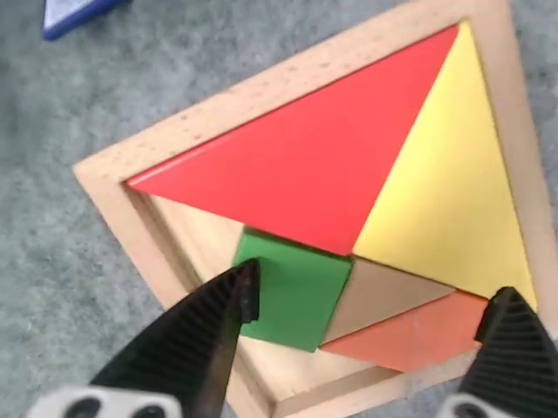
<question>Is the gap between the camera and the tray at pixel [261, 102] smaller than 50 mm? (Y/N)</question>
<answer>N</answer>
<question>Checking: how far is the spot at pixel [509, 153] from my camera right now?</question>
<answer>113 mm</answer>
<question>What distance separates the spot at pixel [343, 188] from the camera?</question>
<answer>115 mm</answer>
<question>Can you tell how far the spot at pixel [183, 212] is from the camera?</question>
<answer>123 mm</answer>
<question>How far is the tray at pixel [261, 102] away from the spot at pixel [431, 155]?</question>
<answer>50 mm</answer>
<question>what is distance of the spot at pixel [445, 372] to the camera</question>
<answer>144 mm</answer>
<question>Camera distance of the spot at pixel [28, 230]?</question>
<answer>124 mm</answer>
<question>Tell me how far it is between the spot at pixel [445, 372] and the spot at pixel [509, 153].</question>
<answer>82 mm</answer>
